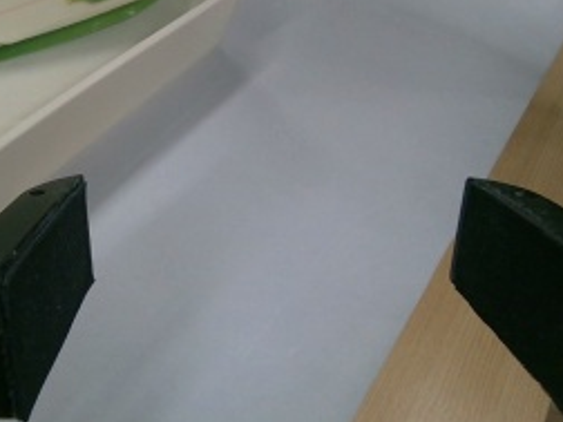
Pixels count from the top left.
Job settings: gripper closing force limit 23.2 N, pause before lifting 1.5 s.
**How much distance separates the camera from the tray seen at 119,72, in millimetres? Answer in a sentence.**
The distance between the lens and the tray seen at 119,72 is 151mm.

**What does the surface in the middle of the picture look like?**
It is a plain, pale grey surface with a few soft shadows and nothing lying on it.

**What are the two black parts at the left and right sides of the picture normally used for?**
Gripping and holding objects

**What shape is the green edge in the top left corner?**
It is a smooth curve, like part of a rounded rim.

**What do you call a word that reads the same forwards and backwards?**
A word that reads the same in both directions is called a palindrome.

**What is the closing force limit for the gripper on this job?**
The gripper's closing force limit is 23.2 N.

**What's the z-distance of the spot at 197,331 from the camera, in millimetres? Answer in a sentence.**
In this image, the depth of the spot at 197,331 is roughly 172mm.

